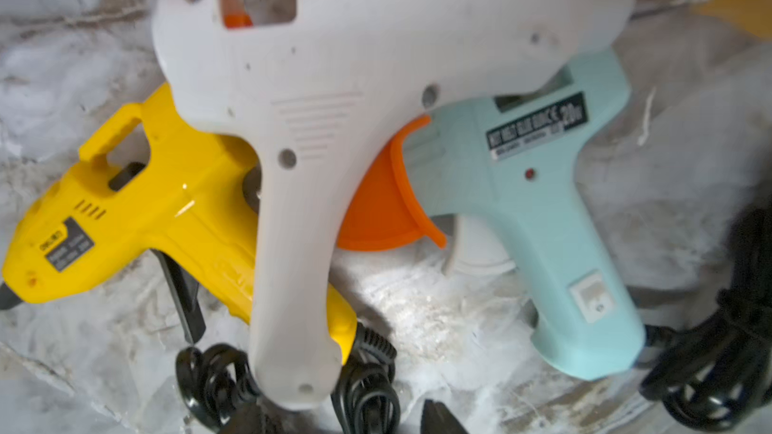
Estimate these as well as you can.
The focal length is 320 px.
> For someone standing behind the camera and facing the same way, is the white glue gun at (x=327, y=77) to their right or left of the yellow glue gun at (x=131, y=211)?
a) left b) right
b) right
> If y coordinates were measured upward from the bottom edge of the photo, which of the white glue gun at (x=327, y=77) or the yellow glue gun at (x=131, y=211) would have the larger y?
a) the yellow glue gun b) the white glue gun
b) the white glue gun
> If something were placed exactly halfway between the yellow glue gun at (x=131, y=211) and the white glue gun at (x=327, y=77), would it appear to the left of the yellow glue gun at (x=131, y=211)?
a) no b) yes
a) no
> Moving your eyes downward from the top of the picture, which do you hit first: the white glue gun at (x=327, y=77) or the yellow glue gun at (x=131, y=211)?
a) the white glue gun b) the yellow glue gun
a) the white glue gun
